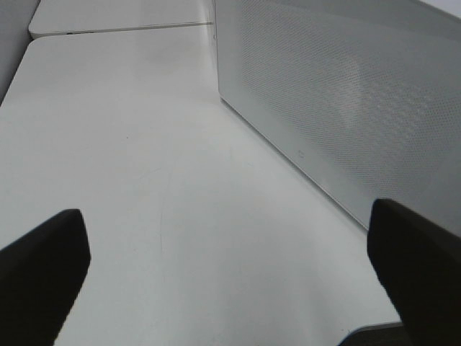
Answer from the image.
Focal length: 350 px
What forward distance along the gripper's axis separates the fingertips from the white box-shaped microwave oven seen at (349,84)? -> 8.5 in.
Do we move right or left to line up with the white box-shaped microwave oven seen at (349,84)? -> Right.
